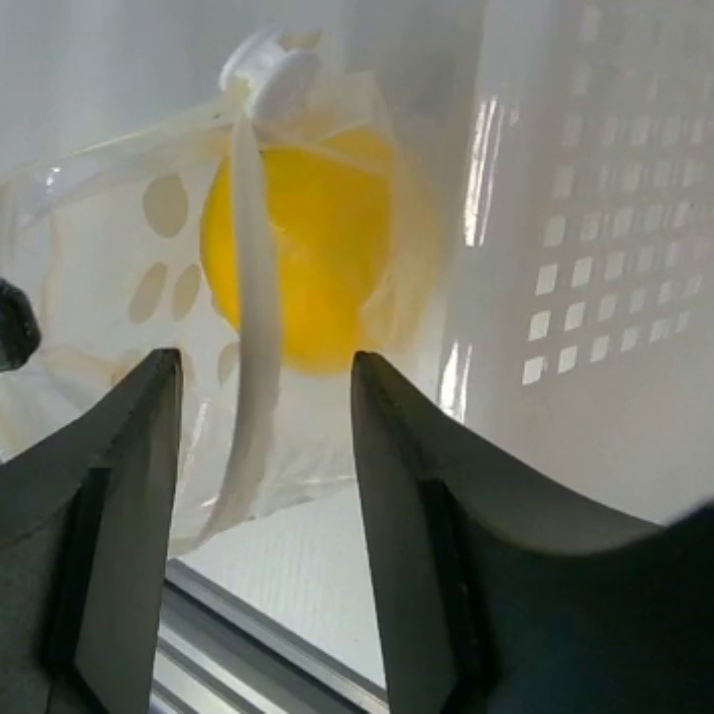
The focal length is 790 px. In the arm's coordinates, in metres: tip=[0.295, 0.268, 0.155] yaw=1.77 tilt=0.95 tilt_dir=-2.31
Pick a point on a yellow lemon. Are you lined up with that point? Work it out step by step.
Yellow lemon: at (333, 188)
Where the gripper would land if lowered vertically: (262, 369)
Offset right in the picture ≈ 0.003 m
Offset up in the picture ≈ 0.033 m
Picture right, in the arm's axes = (cos(yaw), sin(yaw)) = (cos(1.77), sin(1.77)) = (-0.198, 0.980)
Picture up, in the arm's axes = (-sin(yaw), cos(yaw)) = (-0.980, -0.198)
Move = offset right × picture right + offset up × picture up = 0.003 × (-0.198, 0.980) + 0.033 × (-0.980, -0.198) = (-0.033, -0.004) m
Goal = tip + move = (0.295, 0.268) + (-0.033, -0.004) = (0.262, 0.264) m
Distance to move = √((-0.033)² + (-0.004)²) = 0.033 m
Lined up (within 0.02 m)? 0.033 ≥ 0.02, so no
